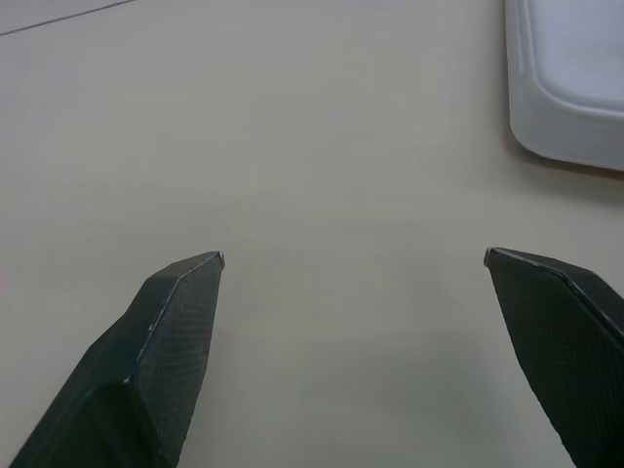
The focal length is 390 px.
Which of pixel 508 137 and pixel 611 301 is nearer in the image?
pixel 611 301

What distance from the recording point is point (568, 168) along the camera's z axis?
155 millimetres

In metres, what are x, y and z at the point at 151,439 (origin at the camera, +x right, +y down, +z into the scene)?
(-0.025, 0.032, 0.060)

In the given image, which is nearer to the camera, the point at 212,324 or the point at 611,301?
the point at 611,301

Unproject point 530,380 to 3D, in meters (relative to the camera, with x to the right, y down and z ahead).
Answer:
(0.046, 0.031, 0.080)

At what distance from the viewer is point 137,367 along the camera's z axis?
57 millimetres

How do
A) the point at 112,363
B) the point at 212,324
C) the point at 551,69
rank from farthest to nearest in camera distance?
the point at 551,69 > the point at 212,324 > the point at 112,363

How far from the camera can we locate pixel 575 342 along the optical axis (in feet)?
0.22

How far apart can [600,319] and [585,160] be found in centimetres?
10.8

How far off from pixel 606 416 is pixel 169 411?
0.234ft

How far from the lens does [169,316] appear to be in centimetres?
6.6

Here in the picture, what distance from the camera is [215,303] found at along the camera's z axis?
95mm

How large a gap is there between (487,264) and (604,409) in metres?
0.04

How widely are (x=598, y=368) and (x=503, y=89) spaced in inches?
6.08

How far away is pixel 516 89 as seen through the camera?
0.496ft

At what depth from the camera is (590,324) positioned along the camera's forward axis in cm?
6.3

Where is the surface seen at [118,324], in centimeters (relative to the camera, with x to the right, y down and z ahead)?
(-3.2, 1.5, 6.2)

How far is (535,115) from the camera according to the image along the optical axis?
14.2 centimetres

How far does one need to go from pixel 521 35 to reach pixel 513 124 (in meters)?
0.04

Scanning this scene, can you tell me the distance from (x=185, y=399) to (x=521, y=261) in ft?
0.25

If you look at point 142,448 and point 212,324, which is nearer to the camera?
point 142,448

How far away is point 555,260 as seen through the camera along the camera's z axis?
7.9 centimetres

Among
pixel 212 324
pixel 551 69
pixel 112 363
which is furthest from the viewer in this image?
pixel 551 69
